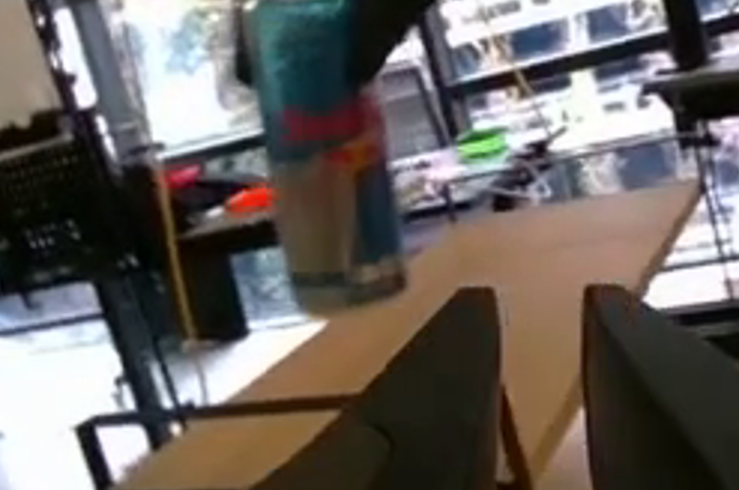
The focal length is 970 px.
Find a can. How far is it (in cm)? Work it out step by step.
Pixel: (324, 132)
Edges: (266, 156), (384, 135)
Apparent span = √((384 − 266)² + (156 − 135)²) = 120 px
Real span ≈ 4.8 cm
Depth = focal length × real span ÷ apparent span = 970 × 4.8 ÷ 120 = 38.8 cm
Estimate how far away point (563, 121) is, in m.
3.40
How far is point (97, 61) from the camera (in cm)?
385.2
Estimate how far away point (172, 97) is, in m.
3.80
